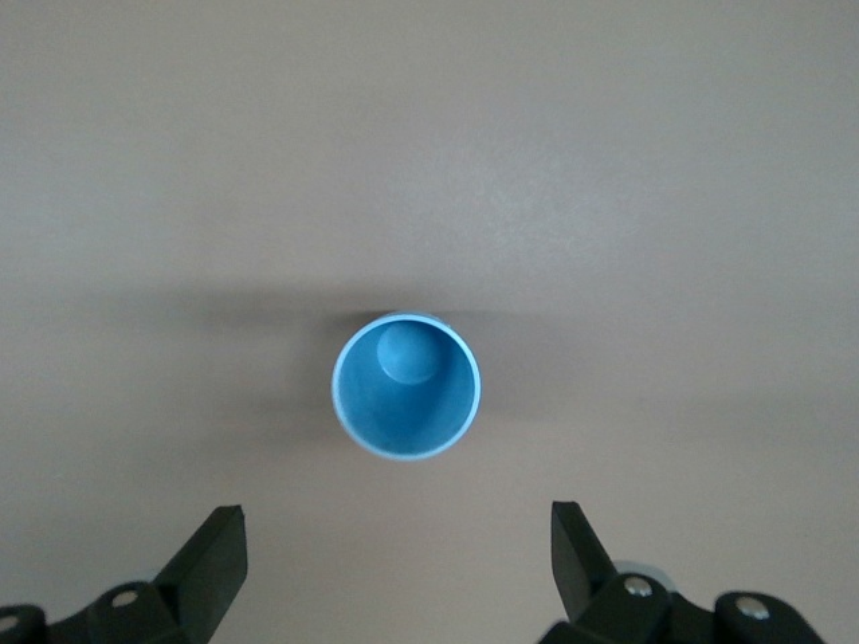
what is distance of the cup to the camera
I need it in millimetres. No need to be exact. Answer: 371 millimetres
